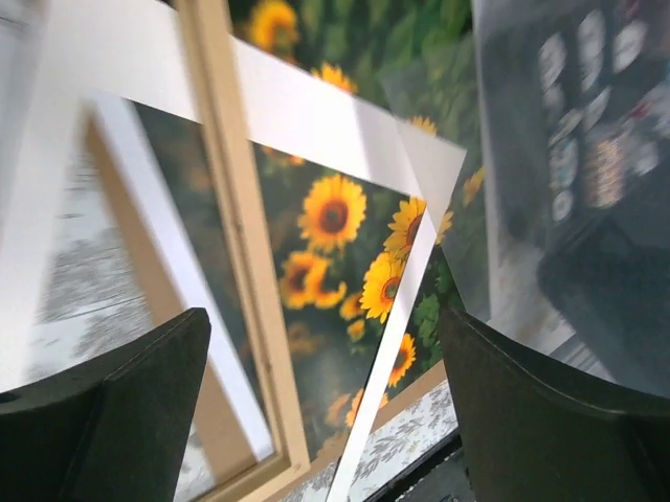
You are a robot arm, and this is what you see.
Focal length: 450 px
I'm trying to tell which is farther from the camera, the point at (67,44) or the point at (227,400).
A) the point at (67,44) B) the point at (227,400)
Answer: B
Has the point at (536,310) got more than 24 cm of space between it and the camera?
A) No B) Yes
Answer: B
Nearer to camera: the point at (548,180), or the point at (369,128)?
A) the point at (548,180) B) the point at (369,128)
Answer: B
